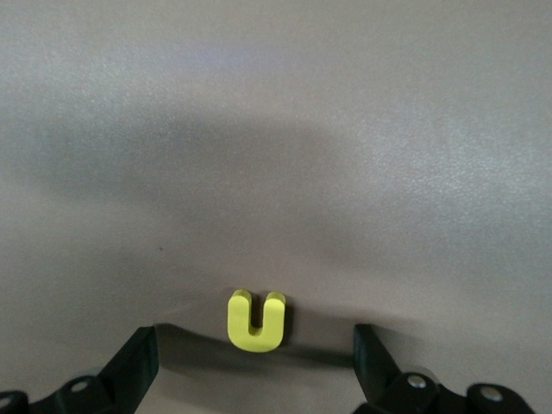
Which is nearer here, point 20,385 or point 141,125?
point 141,125

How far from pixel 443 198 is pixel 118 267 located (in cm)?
14.0

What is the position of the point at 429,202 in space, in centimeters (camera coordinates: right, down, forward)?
(6.0, -0.2, 13.2)

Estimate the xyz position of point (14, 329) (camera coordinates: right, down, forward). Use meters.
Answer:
(-0.123, 0.056, 0.154)

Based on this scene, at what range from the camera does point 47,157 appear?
14.1cm

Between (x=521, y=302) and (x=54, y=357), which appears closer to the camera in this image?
(x=521, y=302)

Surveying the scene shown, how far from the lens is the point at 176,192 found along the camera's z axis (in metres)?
0.14

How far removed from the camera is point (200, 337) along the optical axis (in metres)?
0.15

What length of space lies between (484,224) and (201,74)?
127mm

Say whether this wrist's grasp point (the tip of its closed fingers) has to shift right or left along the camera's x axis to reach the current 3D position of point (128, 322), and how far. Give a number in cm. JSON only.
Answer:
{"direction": "left", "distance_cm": 5.7}

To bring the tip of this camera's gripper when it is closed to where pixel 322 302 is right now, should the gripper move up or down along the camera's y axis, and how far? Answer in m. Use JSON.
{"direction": "up", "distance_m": 0.020}

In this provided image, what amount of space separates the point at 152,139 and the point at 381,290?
0.11 meters

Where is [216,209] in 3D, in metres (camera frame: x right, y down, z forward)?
(-0.025, 0.000, 0.139)

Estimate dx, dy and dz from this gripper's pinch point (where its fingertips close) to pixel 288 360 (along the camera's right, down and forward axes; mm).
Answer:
(15, 7, -18)

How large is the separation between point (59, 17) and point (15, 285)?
0.12 m

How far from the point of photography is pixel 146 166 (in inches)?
5.46

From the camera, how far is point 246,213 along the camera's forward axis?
0.454 feet

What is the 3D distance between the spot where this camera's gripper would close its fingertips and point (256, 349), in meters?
0.03

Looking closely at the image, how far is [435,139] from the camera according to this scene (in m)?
0.13

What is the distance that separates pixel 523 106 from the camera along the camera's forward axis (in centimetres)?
12.5

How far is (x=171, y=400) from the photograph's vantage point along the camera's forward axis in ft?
0.50

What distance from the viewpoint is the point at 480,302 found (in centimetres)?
13.6

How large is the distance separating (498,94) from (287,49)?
0.267 ft

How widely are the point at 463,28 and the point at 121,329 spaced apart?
0.19 meters
